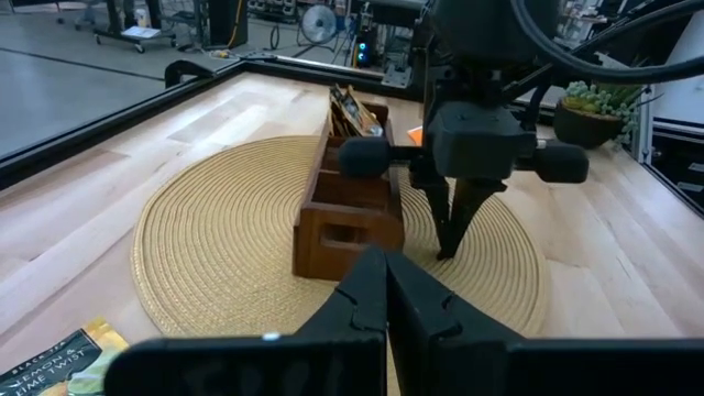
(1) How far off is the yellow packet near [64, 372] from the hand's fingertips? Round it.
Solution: approx. 8 in
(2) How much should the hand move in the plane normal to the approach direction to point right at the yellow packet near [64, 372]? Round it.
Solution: 7 in to the left, then 4 in down
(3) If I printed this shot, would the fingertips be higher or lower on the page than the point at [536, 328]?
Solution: higher
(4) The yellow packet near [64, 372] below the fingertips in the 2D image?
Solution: yes
